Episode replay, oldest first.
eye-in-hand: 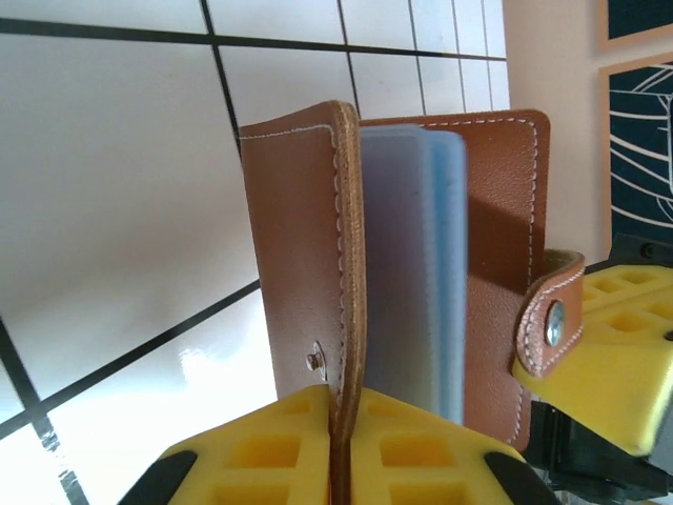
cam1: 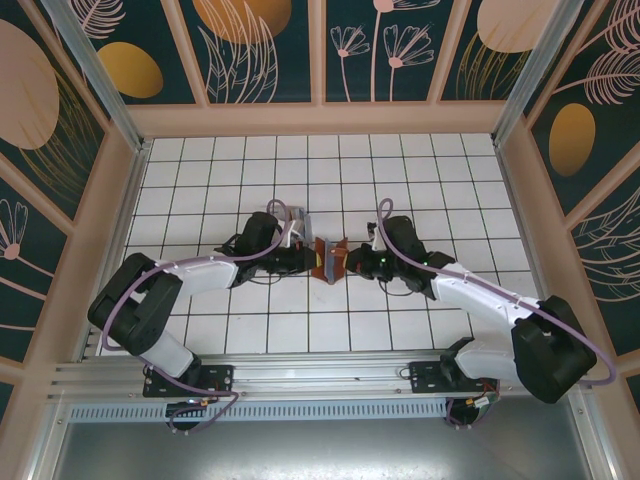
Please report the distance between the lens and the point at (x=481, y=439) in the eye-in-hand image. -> 6.8 centimetres
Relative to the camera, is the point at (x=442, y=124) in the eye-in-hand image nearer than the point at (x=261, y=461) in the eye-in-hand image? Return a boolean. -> false
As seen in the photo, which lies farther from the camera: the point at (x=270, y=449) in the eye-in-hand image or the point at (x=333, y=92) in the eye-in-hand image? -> the point at (x=333, y=92) in the eye-in-hand image
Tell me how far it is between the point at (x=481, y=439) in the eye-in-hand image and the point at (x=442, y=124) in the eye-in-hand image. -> 7.8 centimetres
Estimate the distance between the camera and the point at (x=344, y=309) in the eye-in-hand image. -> 7.4 centimetres
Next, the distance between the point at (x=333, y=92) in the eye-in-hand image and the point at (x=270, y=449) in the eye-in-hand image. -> 19.9 centimetres
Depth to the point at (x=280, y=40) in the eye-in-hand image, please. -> 19.4 centimetres
